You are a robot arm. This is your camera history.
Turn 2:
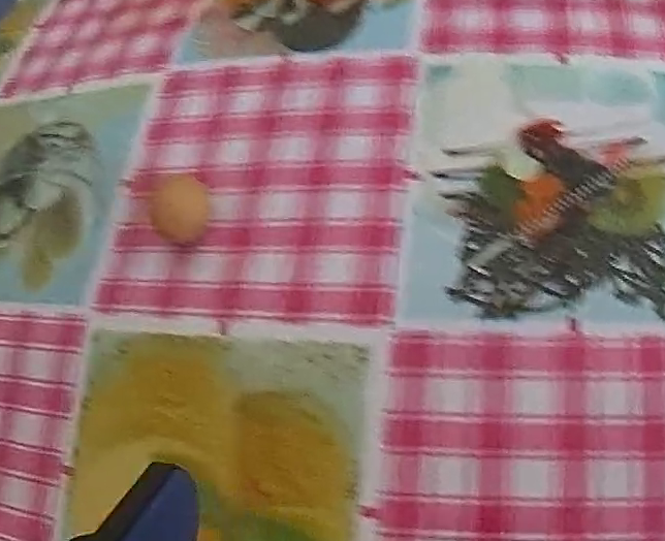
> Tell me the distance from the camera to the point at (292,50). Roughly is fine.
Close to 284 mm.
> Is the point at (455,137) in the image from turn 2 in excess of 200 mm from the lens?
Yes
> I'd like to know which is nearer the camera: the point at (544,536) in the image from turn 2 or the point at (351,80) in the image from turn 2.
The point at (544,536) in the image from turn 2 is closest.
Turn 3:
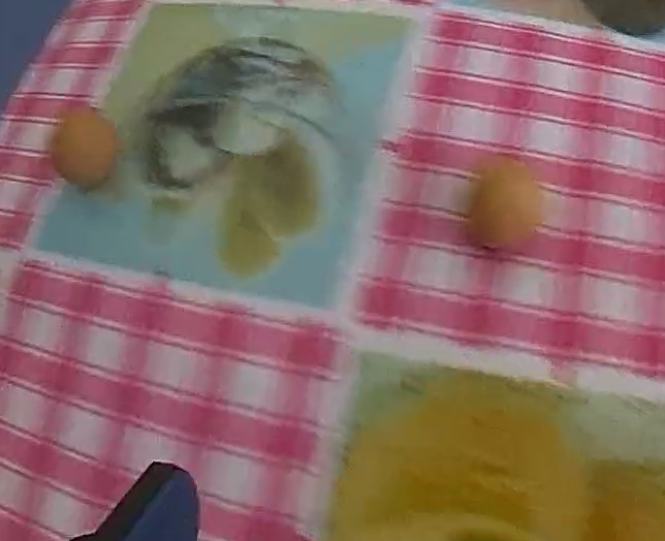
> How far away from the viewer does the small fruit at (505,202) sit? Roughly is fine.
Somewhere near 168 mm.
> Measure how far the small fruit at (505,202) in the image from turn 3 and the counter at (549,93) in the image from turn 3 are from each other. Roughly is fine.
Somewhere around 60 mm.
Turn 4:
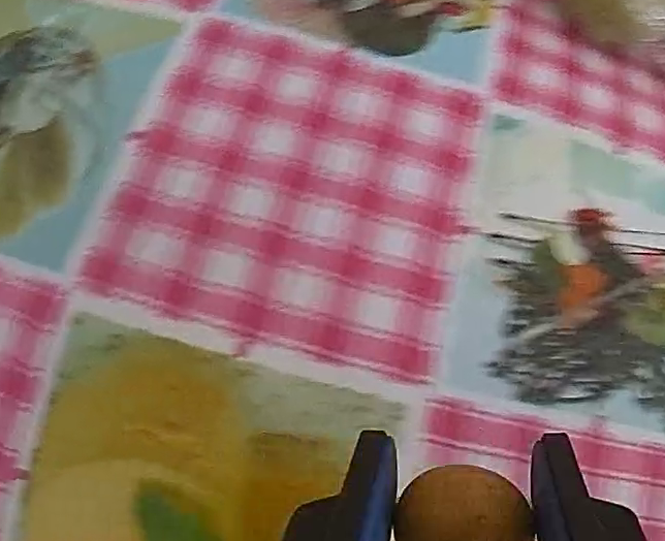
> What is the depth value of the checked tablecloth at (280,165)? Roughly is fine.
Close to 228 mm.
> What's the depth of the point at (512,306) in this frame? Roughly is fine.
That's 218 mm.
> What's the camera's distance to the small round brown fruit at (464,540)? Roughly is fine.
Maybe 99 mm.
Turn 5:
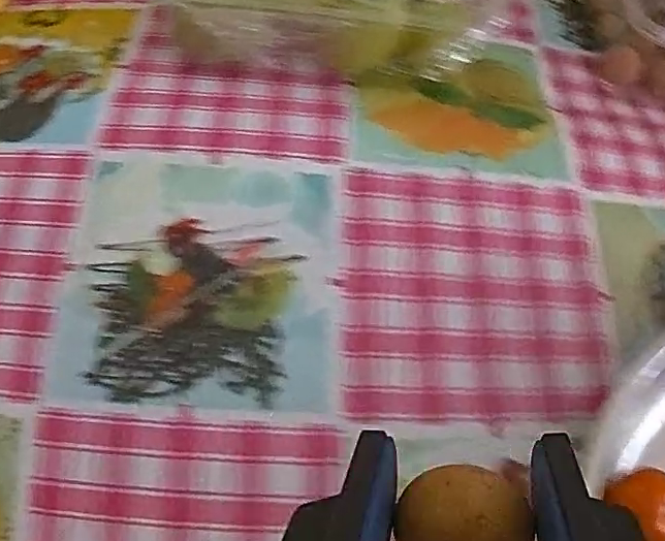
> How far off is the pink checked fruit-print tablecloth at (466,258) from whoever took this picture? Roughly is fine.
Maybe 285 mm.
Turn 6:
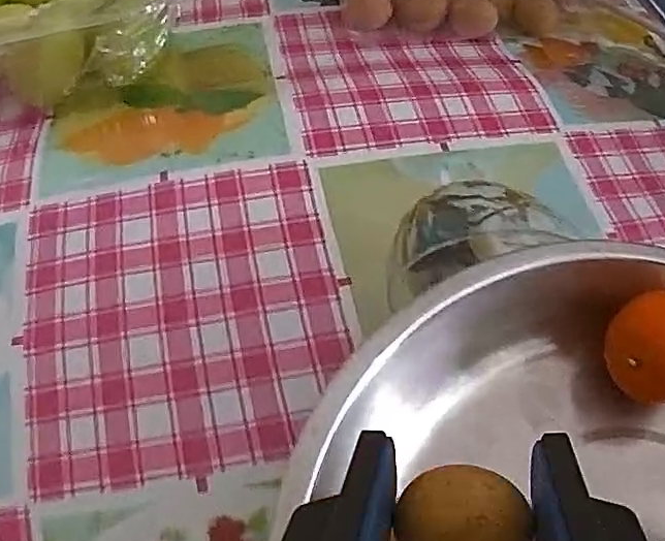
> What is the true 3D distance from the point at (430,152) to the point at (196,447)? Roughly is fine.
About 160 mm apart.
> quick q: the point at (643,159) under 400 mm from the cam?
Yes
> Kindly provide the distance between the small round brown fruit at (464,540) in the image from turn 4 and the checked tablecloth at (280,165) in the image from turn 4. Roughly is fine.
Roughly 159 mm in a straight line.
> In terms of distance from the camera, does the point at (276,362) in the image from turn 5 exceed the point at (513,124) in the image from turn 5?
No
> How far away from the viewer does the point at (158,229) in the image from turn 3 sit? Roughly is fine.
That's 205 mm.
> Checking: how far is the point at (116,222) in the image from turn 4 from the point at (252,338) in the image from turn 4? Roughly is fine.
Approximately 64 mm.
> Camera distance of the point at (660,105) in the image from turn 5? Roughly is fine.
Depth: 365 mm.
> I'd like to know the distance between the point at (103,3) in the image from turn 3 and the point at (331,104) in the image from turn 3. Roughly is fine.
It's about 132 mm.
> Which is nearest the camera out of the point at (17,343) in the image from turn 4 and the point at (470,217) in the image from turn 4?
The point at (17,343) in the image from turn 4, I think.
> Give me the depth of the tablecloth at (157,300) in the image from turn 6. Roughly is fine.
About 231 mm.
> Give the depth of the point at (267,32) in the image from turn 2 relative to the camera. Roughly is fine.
Depth: 293 mm.
